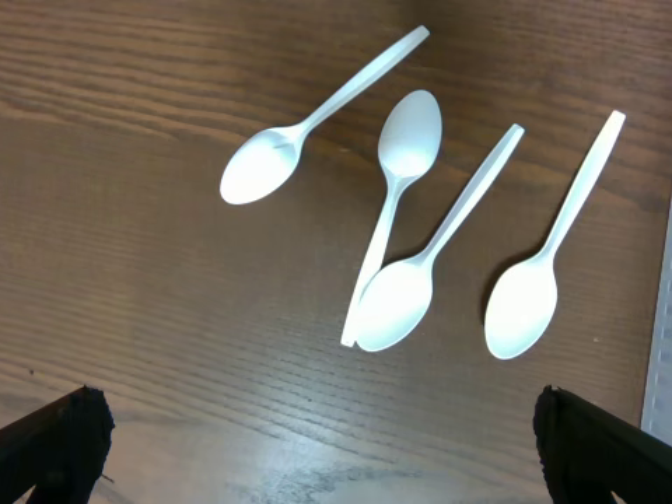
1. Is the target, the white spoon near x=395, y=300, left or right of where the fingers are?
Right.
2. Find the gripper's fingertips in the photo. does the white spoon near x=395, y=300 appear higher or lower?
Higher.
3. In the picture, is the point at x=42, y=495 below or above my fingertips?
Below.
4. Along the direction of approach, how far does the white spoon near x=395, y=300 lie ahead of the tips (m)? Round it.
0.17 metres.
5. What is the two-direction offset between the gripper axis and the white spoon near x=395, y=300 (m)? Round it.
Right by 0.05 metres, down by 0.08 metres.
